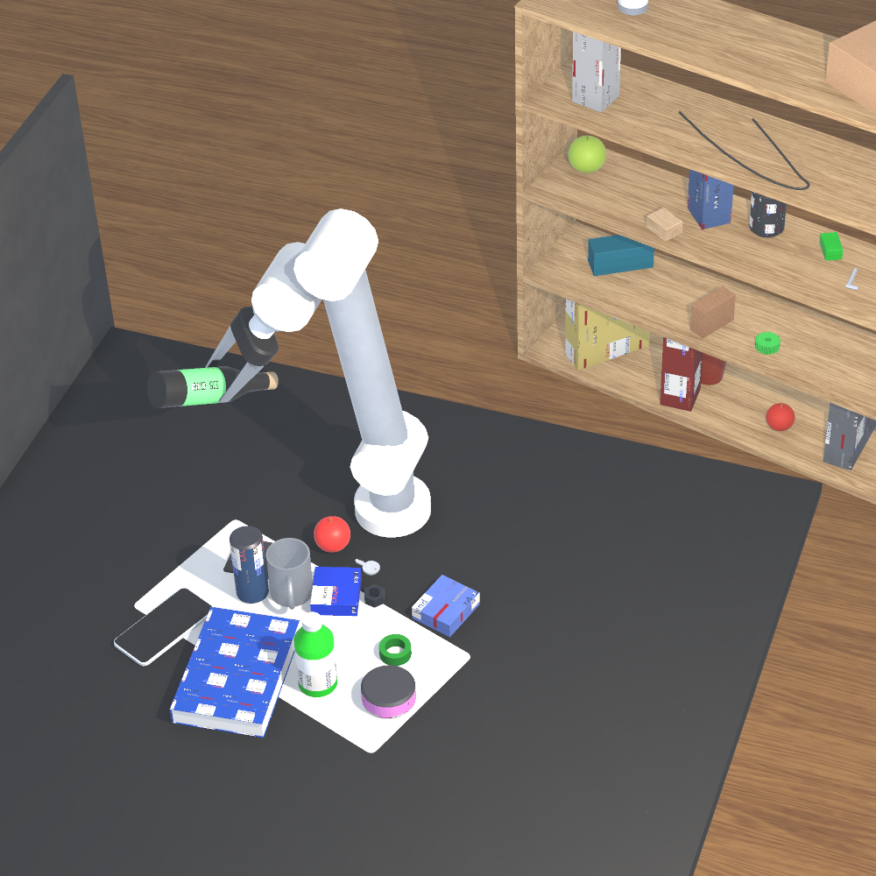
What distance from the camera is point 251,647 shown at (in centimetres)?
370.6

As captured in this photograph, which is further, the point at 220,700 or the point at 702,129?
the point at 702,129

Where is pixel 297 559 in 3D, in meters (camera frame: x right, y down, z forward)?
(-0.229, 0.198, 3.829)

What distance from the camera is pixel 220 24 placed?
6.221m

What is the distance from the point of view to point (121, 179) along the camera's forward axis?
18.852 ft

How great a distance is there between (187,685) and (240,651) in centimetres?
10.3

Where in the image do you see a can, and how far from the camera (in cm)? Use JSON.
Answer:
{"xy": [388, 691], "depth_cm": 363.1}

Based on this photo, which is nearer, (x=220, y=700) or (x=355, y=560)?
(x=220, y=700)

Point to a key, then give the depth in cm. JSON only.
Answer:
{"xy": [369, 567], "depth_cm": 386.7}

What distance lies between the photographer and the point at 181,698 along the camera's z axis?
3635mm

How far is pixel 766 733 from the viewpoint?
4.437m

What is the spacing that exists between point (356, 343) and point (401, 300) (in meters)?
1.716

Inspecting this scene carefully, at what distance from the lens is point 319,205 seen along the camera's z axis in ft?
18.529

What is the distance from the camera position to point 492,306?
17.583ft

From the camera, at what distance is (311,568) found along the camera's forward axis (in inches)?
149.78

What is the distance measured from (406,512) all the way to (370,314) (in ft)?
1.333

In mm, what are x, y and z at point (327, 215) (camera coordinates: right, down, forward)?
(-170, -343, 3619)

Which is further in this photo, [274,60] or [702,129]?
[274,60]

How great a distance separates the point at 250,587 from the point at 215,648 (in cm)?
13.1
